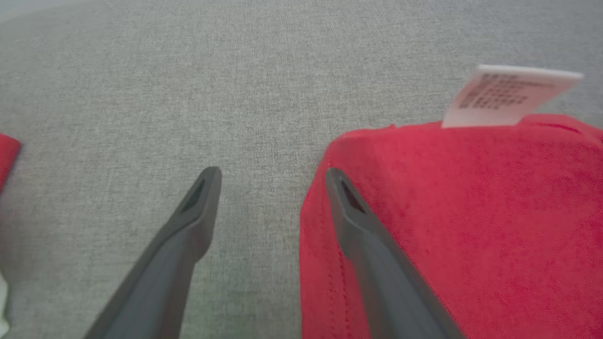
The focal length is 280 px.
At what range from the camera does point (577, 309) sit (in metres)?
0.107

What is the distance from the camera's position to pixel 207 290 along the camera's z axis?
108 millimetres

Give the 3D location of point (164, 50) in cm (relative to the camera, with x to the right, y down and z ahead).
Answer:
(-8.9, -7.7, 16.9)

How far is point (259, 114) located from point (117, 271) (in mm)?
96

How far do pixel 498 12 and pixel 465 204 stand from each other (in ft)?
0.498

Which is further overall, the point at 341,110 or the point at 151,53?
the point at 151,53

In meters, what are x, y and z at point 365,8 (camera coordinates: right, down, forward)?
(0.044, -0.111, 0.188)

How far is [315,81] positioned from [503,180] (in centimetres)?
9.9

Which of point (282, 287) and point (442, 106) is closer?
point (282, 287)

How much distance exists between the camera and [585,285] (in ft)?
0.359

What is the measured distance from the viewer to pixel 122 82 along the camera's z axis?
15.6cm

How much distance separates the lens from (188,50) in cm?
16.8

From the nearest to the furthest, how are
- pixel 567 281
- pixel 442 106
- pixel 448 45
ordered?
pixel 567 281
pixel 442 106
pixel 448 45

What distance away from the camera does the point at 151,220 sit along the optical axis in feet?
0.392

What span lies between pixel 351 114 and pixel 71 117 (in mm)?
156

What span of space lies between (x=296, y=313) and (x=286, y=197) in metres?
0.046

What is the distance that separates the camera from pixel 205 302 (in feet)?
0.350

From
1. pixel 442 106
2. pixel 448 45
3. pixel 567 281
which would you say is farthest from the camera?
pixel 448 45

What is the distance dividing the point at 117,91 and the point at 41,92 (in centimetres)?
5.3

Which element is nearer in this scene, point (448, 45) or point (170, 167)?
point (170, 167)

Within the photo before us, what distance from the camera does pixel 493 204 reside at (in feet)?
0.388

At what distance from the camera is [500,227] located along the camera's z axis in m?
0.116

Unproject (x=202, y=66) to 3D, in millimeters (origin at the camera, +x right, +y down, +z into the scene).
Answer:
(-60, -62, 161)
